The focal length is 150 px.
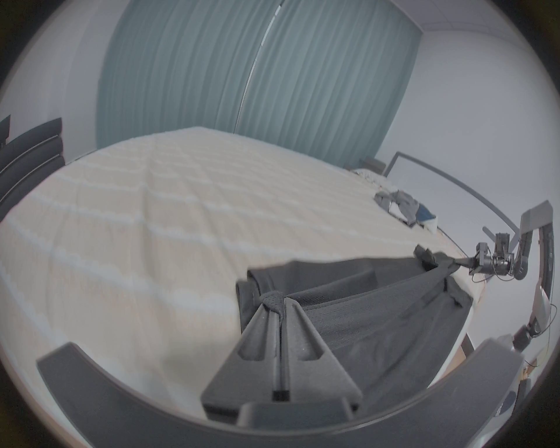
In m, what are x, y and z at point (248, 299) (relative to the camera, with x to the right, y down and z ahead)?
(-0.025, 0.064, 0.119)

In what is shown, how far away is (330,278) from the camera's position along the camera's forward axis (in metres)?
0.162

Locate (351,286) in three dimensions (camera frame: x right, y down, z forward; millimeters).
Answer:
(85, 73, 161)

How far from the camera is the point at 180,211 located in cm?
18.8

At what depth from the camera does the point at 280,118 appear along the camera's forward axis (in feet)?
4.195

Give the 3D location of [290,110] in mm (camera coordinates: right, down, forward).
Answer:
(111, -1088, 1245)

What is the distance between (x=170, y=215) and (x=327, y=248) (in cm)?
23.3

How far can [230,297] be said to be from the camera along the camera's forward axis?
0.124m

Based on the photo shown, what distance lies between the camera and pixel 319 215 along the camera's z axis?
1.039ft

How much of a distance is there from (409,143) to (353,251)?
6.427 feet

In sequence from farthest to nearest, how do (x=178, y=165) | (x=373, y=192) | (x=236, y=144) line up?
(x=373, y=192) → (x=236, y=144) → (x=178, y=165)

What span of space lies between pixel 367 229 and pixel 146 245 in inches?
16.70

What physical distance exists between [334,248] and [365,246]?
0.092 metres

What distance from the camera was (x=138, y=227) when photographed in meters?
0.136

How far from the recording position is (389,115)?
1.343 m

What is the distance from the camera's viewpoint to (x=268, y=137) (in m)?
1.362

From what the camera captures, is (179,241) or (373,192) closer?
(179,241)

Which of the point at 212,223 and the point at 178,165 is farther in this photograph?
the point at 178,165

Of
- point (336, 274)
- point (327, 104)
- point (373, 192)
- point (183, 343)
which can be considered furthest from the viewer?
point (327, 104)

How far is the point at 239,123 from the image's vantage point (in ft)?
4.070

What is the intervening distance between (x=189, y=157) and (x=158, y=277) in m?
0.376

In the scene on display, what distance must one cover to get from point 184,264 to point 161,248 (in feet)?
0.112

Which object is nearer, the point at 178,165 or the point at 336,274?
the point at 336,274
